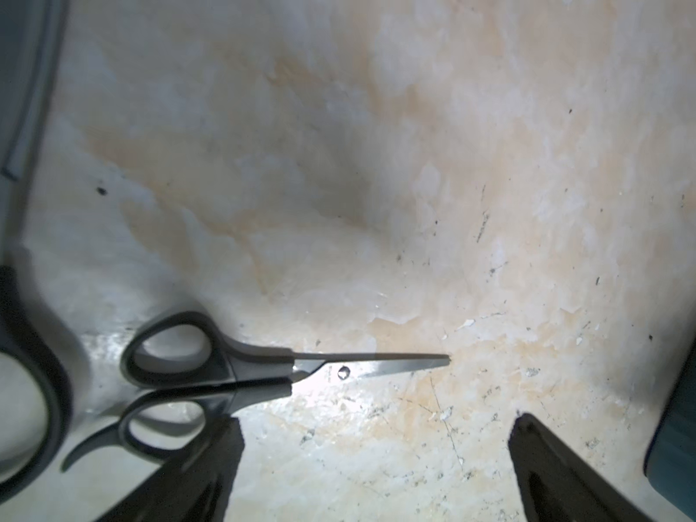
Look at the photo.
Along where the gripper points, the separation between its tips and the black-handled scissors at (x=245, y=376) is 2.5 centimeters.
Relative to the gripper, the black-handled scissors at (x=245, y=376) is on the left.
